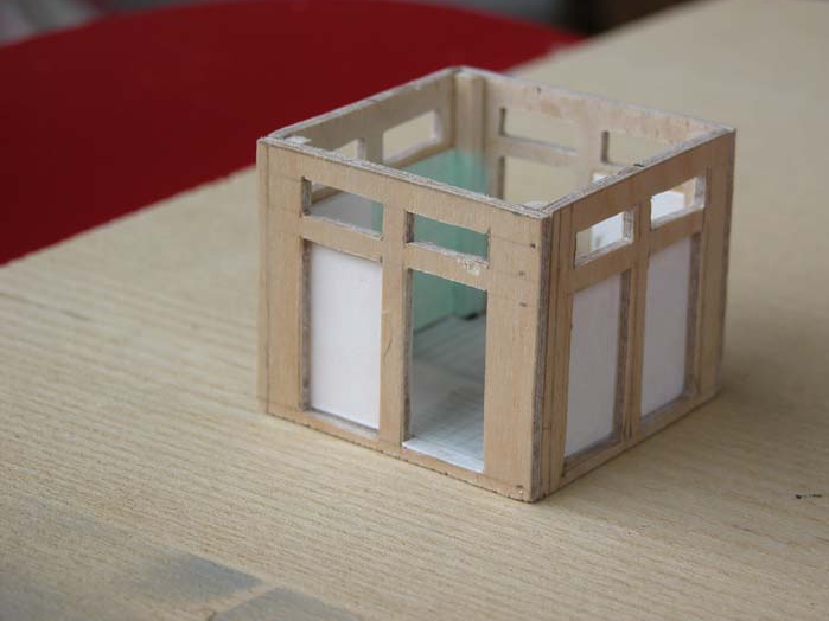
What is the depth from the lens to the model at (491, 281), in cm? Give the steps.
Opposite edges: (257, 278), (728, 275)
Real span across the line of sight ≈ 6.6 cm
Span in pixels = √((728 − 257)² + (278 − 275)²) = 471 px
Focal length ≈ 2750 px
Depth = focal length × real span ÷ span in pixels = 2750 × 6.6 ÷ 471 = 38.5 cm
